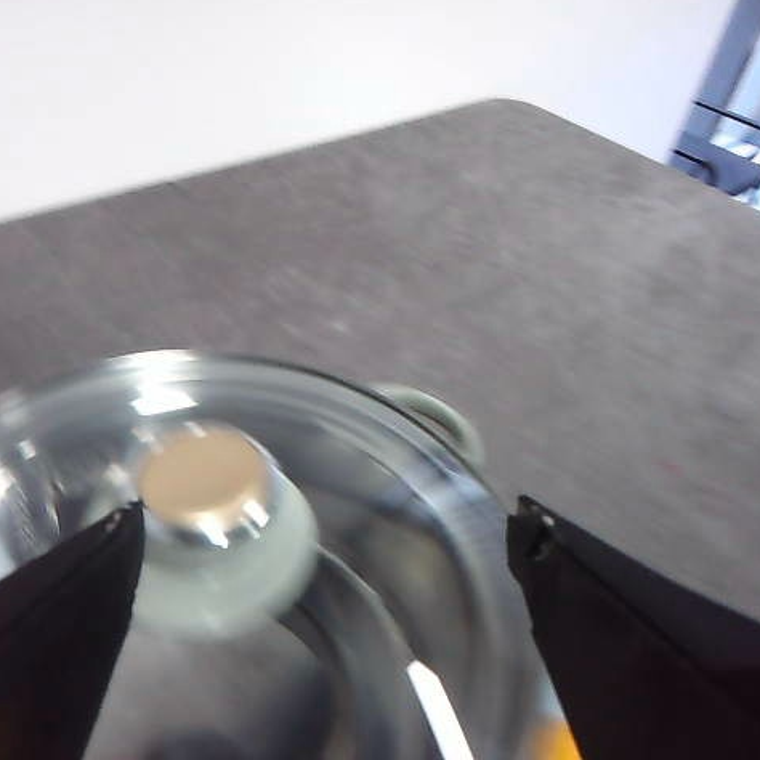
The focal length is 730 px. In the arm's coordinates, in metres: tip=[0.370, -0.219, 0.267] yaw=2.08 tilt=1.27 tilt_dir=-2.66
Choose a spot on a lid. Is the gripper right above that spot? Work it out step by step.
Lid: at (12, 473)
Going straight down, the gripper lands: below the image
Offset right in the image ≈ -0.119 m
Offset up in the image ≈ 0.120 m
Image right, in the arm's axes = (cos(yaw), sin(yaw)) = (cos(2.08), sin(2.08)) = (-0.487, 0.873)
Image up, in the arm's axes = (-sin(yaw), cos(yaw)) = (-0.873, -0.487)
Move = offset right × image right + offset up × image up = -0.119 × (-0.487, 0.873) + 0.120 × (-0.873, -0.487) = (-0.047, -0.162) m
Goal = tip + move = (0.370, -0.219) + (-0.047, -0.162) = (0.323, -0.381) m
Length of the move = √((-0.047)² + (-0.162)²) = 0.169 m
Lined up (within 0.02 m)? 0.169 ≥ 0.02, so no
